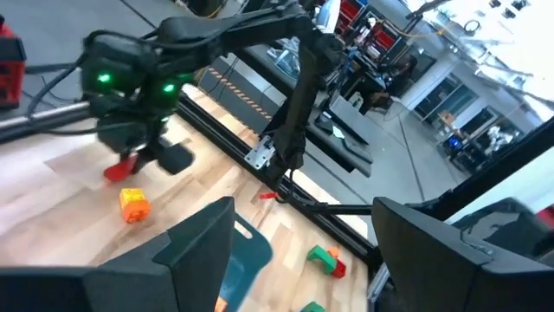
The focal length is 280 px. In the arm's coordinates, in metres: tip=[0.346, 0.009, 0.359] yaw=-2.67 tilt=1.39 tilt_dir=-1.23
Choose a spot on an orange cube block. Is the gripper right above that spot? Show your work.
Orange cube block: pixel (133, 203)
Going straight down, the gripper lands: below the picture
Gap right in the picture ≈ -0.070 m
Gap up in the picture ≈ 0.258 m
Picture right, in the arm's axes = (cos(yaw), sin(yaw)) = (cos(-2.67), sin(-2.67)) = (-0.891, -0.454)
Picture up, in the arm's axes = (-sin(yaw), cos(yaw)) = (0.454, -0.891)
Move = gap right × picture right + gap up × picture up = -0.070 × (-0.891, -0.454) + 0.258 × (0.454, -0.891) = (0.180, -0.198) m
Target = tip + move = (0.346, 0.009) + (0.180, -0.198) = (0.526, -0.189) m
Distance to move = √(0.180² + (-0.198)²) = 0.268 m
Lined up (within 0.02 m)? 0.268 ≥ 0.02, so no
